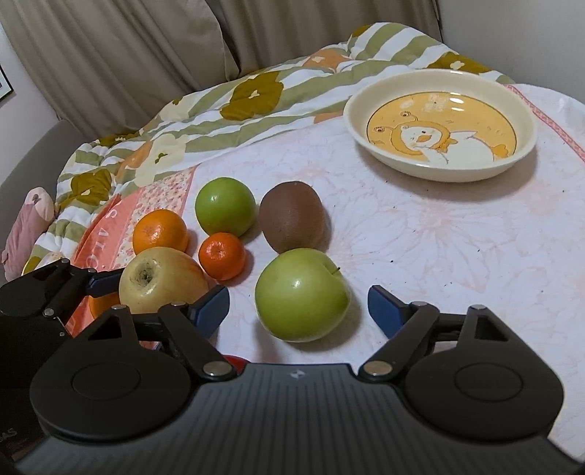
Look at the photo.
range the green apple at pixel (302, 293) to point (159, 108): 148.3 centimetres
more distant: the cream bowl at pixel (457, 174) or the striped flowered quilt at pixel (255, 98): the striped flowered quilt
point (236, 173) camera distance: 30.6 centimetres
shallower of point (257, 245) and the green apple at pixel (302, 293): the green apple at pixel (302, 293)
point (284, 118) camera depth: 72.4 centimetres
